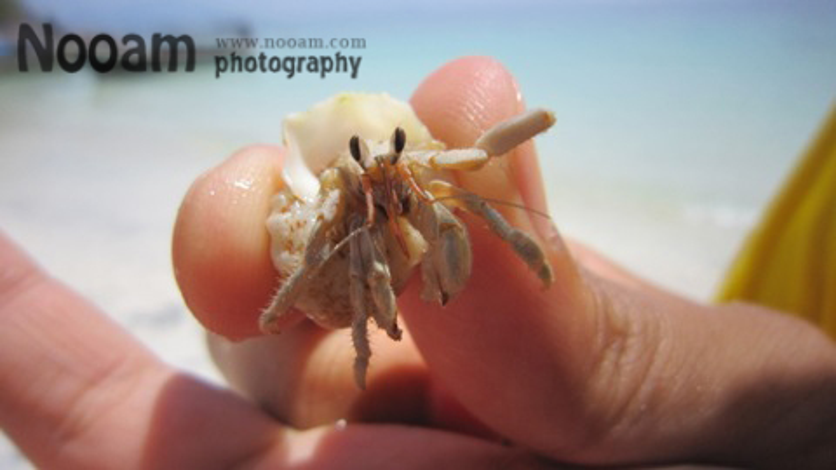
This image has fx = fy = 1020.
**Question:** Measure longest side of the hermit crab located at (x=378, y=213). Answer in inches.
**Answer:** 1.4 inches.

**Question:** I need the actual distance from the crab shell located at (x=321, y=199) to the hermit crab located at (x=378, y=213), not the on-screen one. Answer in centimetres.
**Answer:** 0.6 centimetres.

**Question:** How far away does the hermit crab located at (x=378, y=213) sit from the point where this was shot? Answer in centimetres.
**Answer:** 10.3 centimetres.

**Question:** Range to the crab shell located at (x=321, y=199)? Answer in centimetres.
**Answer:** 10.4 centimetres.

